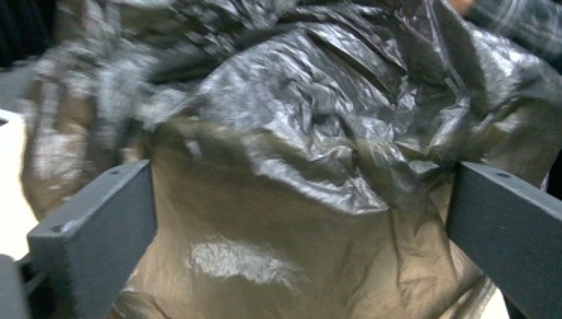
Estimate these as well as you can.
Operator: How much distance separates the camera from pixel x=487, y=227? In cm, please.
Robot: 8 centimeters
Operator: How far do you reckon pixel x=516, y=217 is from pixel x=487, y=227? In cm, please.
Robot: 1 centimeter
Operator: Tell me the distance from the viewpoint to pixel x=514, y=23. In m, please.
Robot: 0.32 meters
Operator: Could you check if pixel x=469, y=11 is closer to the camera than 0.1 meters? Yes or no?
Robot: no
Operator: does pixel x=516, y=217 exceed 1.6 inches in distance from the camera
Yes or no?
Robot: yes
